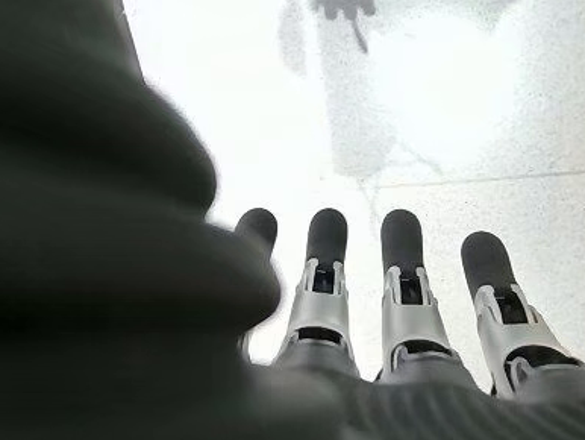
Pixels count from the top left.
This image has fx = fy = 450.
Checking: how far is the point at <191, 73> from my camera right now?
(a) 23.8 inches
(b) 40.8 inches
(a) 23.8 inches
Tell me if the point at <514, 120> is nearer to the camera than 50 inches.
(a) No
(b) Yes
(b) Yes
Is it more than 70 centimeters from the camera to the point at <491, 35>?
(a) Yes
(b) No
(b) No
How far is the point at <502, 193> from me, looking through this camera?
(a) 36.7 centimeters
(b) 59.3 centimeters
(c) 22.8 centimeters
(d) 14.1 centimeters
(b) 59.3 centimeters
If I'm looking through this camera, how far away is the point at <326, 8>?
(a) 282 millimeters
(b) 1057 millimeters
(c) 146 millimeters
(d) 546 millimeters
(d) 546 millimeters
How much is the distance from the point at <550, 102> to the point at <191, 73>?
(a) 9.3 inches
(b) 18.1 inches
(b) 18.1 inches
